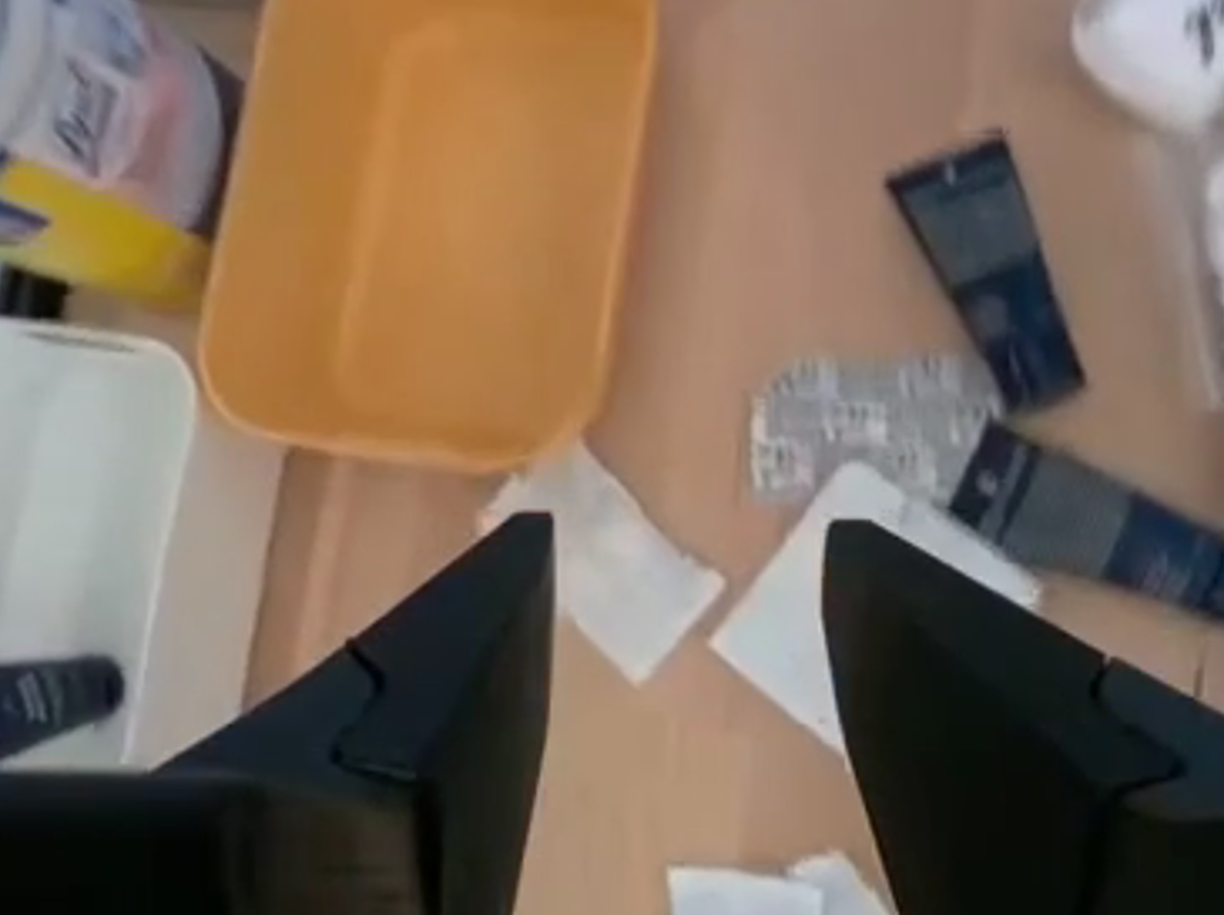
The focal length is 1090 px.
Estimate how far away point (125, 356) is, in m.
0.449
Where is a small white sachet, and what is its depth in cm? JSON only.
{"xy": [638, 591], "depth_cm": 41.1}
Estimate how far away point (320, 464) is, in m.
0.452
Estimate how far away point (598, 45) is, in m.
0.446
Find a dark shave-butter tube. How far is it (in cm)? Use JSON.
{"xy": [1071, 524], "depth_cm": 36.7}
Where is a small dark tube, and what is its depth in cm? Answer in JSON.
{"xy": [960, 192], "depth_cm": 40.0}
